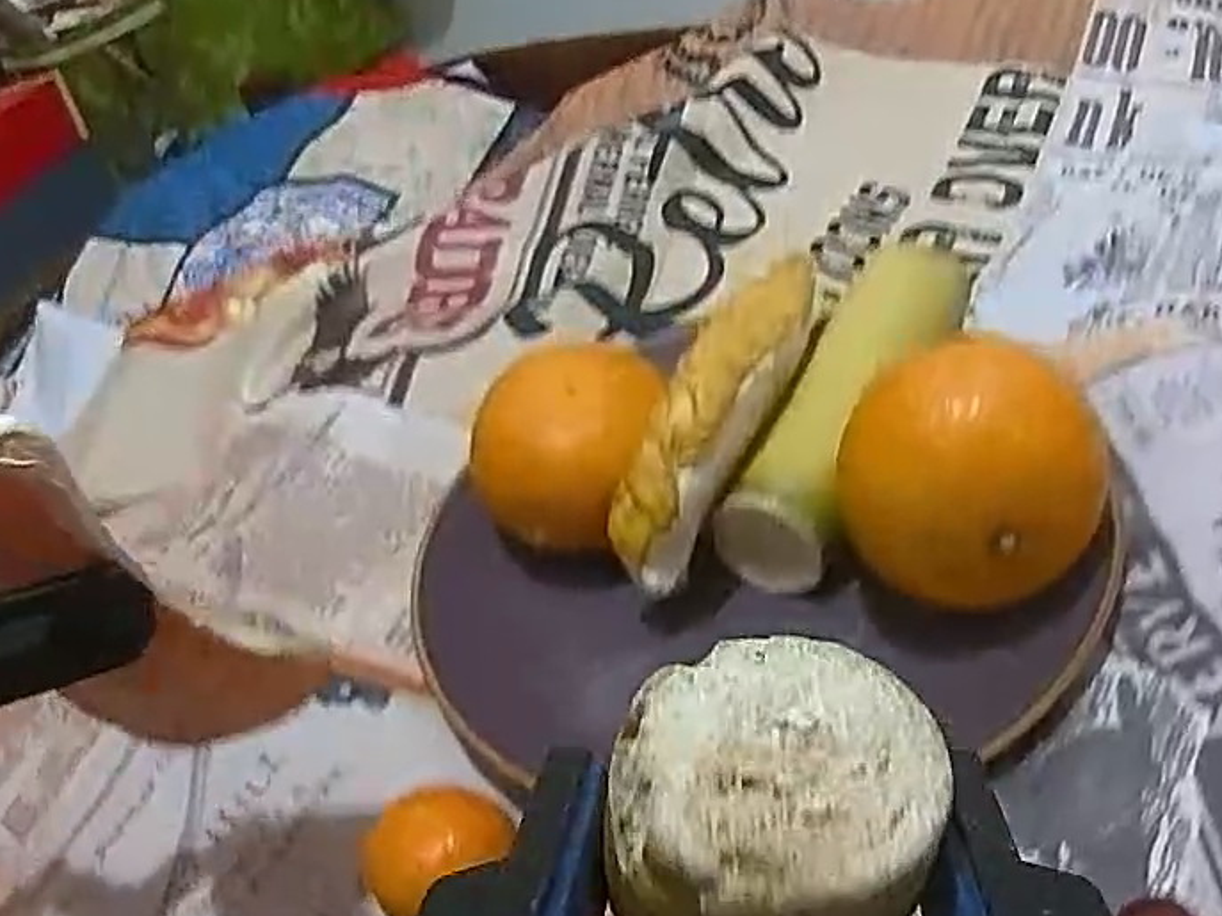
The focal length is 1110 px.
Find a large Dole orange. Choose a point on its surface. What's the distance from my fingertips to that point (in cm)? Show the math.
Where the fingertips would meet: at (760, 822), depth ≈ 12.9 cm
Large Dole orange: at (975, 458), depth ≈ 24.4 cm
Forward = object depth − fingertip depth = 24.4 − 12.9 = 11.5 cm
Right of the fingertips ≈ 4.9 cm
Down from the fingertips ≈ -5.0 cm
Total distance = √(forward² + right² + down²) = √(11.5² + 4.9² + (-5.0)²) = 13.5 cm
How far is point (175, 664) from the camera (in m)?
0.183
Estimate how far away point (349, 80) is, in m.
1.101
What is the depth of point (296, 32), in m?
1.475
